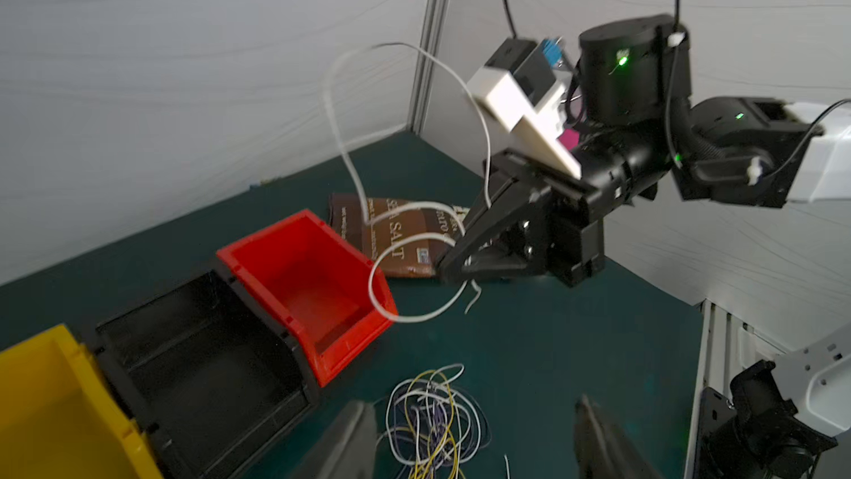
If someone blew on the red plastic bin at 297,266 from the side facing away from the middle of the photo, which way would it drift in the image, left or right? right
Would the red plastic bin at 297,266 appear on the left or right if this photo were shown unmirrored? left
